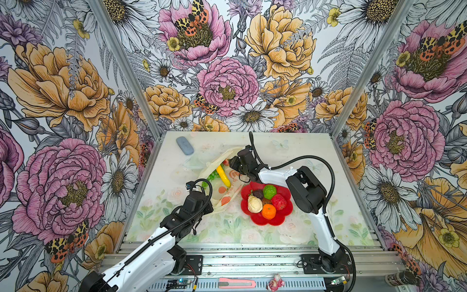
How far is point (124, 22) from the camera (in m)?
0.784
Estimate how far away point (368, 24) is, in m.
0.800
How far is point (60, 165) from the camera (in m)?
0.586
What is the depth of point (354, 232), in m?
0.839
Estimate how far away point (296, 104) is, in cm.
110.8
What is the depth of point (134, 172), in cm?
101.3
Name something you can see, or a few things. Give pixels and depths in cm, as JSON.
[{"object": "small pink figurine", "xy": [273, 285], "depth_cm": 68.9}, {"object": "blue-grey eraser block", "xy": [184, 145], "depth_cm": 113.6}, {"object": "dark cylindrical can", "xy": [409, 277], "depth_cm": 64.2}, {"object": "aluminium frame rail", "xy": [257, 259], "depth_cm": 78.8}, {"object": "pink utility knife", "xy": [224, 282], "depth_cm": 70.7}]
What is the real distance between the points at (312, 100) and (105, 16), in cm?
105.9
